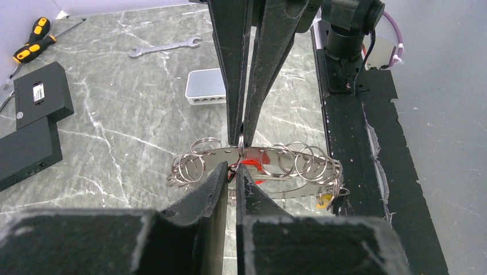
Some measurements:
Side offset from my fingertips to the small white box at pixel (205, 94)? Left 64 mm
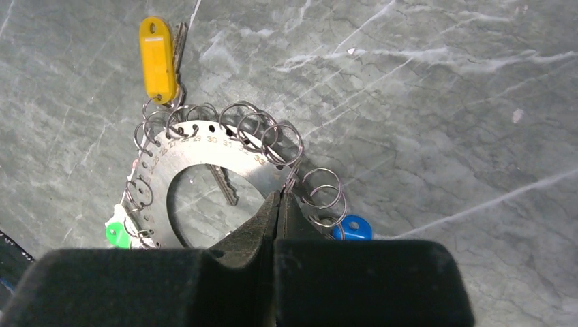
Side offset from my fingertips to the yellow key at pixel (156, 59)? Left 75 mm
